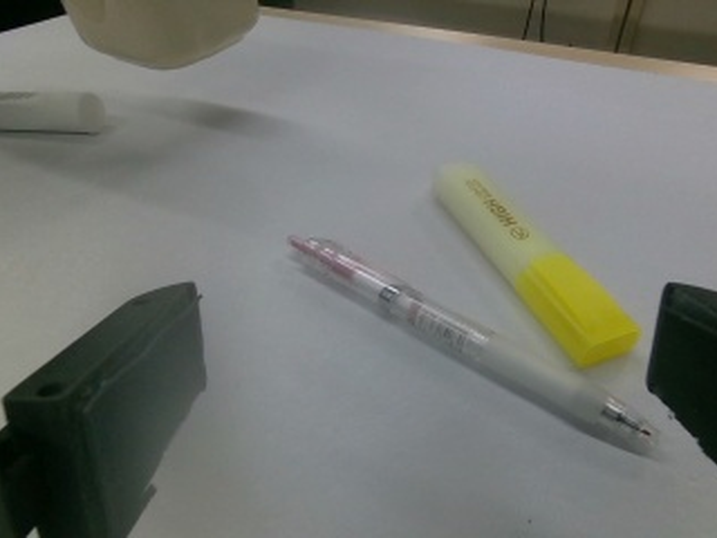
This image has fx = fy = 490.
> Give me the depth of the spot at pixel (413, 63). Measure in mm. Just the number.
380
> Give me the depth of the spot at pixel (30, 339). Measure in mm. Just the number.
184
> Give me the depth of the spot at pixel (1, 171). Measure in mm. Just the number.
284
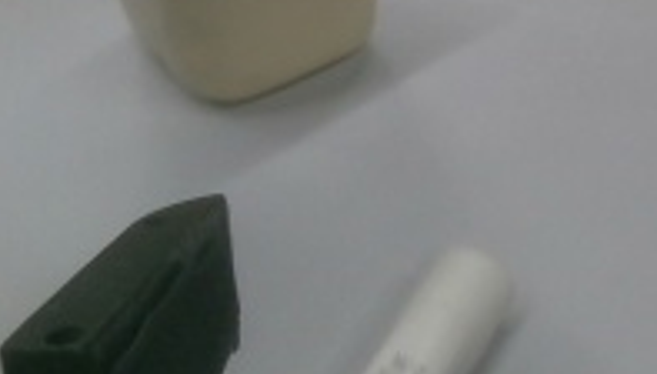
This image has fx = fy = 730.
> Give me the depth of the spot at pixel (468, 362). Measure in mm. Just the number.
186
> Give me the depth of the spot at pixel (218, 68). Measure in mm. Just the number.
260
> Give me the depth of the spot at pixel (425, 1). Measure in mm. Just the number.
319
